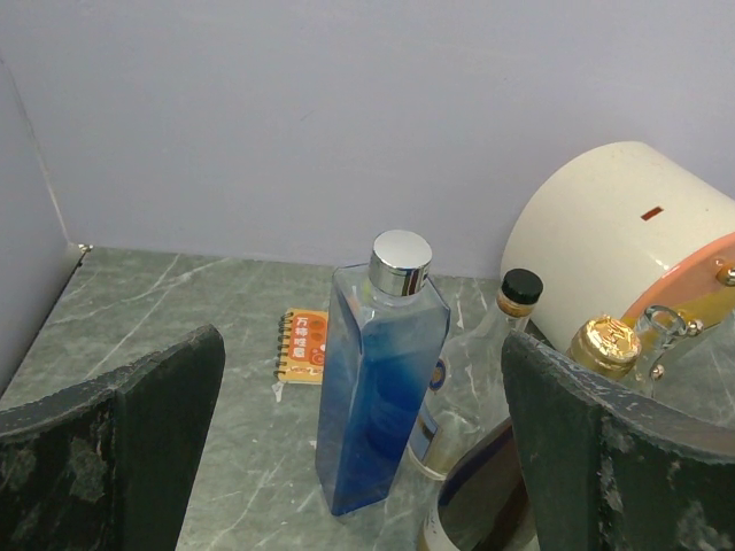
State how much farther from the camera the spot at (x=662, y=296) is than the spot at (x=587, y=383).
13.5 inches
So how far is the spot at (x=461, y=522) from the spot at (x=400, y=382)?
4.7 inches
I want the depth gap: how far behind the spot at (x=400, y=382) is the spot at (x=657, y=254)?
4.4 inches
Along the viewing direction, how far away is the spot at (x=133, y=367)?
4.2 inches
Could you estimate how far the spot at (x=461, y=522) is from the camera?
13.9 inches
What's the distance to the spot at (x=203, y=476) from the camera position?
18.8 inches
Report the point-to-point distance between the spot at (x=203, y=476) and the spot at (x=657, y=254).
18.6 inches
